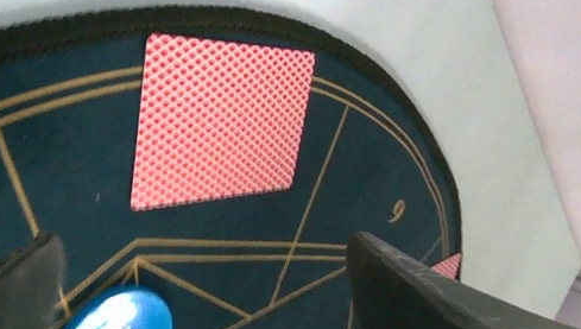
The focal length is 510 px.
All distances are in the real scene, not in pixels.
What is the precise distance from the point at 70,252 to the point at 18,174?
36mm

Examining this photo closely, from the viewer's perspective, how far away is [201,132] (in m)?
0.198

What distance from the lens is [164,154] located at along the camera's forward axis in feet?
0.615

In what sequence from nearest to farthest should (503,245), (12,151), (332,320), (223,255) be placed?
(12,151) < (223,255) < (332,320) < (503,245)

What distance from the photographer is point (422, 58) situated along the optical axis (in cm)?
30.8

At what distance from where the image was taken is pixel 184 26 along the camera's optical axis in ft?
0.591

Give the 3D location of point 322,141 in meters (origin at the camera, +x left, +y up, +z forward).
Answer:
(-0.014, 0.011, 0.254)

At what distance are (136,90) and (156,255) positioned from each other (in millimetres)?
68

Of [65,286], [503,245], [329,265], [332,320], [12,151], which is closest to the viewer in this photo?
[12,151]

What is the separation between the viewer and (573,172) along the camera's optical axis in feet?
1.744

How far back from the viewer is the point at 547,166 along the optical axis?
1.735 feet

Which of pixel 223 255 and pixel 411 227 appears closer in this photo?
pixel 223 255

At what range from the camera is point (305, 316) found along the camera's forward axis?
0.953 feet

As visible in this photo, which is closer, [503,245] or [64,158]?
[64,158]

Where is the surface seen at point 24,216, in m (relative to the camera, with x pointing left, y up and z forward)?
(0.085, -0.017, 0.152)

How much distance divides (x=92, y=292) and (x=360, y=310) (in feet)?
0.329

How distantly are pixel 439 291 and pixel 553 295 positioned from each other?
706 millimetres

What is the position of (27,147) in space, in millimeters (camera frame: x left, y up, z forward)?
(81, 5, 147)

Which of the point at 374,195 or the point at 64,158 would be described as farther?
the point at 374,195

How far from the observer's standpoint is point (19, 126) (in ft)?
0.471

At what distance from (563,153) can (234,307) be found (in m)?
0.388

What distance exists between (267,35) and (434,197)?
0.195 meters

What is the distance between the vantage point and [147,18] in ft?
0.555
